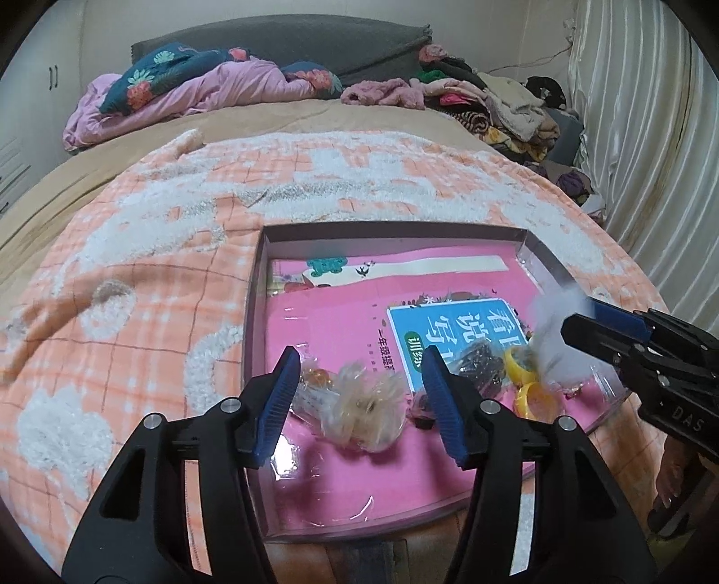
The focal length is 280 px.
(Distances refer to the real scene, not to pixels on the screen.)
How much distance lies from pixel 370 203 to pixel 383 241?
0.111 m

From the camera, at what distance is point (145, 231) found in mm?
261

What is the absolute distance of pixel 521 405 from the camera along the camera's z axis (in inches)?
5.97

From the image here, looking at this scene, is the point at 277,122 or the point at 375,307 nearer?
the point at 375,307

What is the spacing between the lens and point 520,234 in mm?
290

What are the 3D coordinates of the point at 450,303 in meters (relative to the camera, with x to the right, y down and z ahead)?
(0.079, 0.015, 0.229)

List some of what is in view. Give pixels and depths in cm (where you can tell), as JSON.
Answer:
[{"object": "purple duvet", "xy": [202, 90], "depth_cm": 87.3}, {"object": "shallow grey-rimmed tray", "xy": [390, 229], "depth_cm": 25.8}, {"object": "curtain", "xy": [651, 134]}]

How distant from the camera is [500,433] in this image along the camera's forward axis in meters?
0.061

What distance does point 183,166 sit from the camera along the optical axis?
1.293 feet

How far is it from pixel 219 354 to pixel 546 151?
1974 millimetres

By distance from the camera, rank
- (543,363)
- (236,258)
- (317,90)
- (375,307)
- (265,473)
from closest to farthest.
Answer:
1. (265,473)
2. (543,363)
3. (375,307)
4. (236,258)
5. (317,90)

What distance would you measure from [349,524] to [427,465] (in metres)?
0.058

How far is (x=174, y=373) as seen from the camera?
0.155m

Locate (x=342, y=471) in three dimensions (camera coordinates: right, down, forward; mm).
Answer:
(-9, 104, 130)

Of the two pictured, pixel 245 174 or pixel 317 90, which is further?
pixel 317 90

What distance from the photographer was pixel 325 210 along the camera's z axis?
0.322 metres

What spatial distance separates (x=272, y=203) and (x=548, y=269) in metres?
0.339

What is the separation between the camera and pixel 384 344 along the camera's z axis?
19.3 cm
